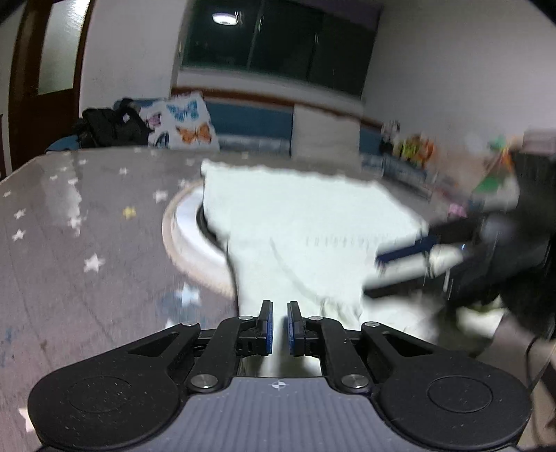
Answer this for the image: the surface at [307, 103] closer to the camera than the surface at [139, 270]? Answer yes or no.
No.
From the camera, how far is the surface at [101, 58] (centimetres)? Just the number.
124
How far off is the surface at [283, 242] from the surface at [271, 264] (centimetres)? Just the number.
5
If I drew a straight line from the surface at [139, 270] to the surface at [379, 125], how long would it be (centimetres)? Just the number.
279
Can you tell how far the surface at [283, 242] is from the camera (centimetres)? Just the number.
31
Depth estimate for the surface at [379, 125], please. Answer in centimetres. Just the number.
240
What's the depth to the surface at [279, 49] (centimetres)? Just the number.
220
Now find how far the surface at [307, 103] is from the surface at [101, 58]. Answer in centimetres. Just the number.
209
